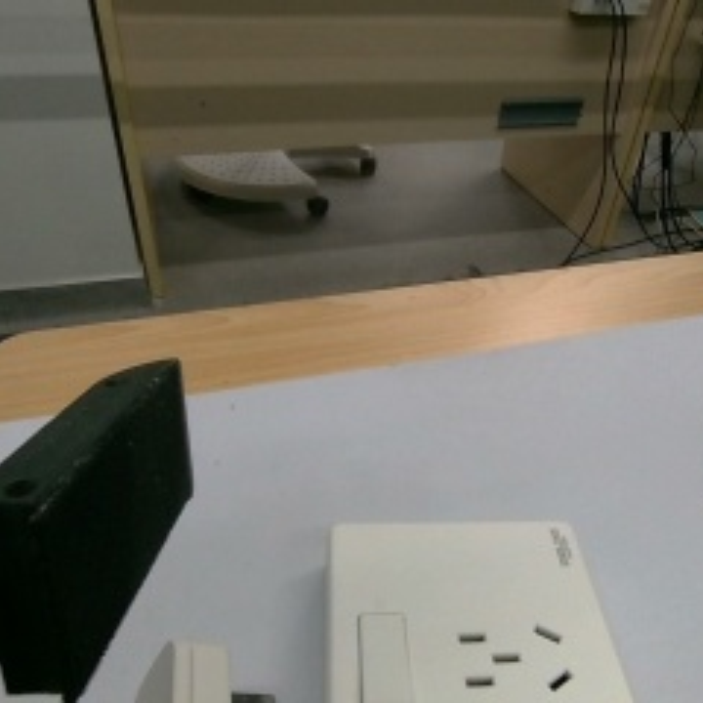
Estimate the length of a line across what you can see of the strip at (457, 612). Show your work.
Actual span ≈ 8.4 cm
Endpoints: (329, 612), (599, 612)
Span in the image = 599 − 329 = 270 px
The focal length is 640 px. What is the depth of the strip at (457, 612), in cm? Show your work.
Distance from the camera = focal length × actual span / span in the image = 640 × 8.4 / 270 = 19.9 cm
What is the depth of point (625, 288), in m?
0.444
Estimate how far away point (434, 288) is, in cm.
42.6
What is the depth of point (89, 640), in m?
0.071
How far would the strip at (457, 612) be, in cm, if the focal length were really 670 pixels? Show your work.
Distance from the camera = focal length × actual span / span in the image = 670 × 8.4 / 270 = 20.8 cm
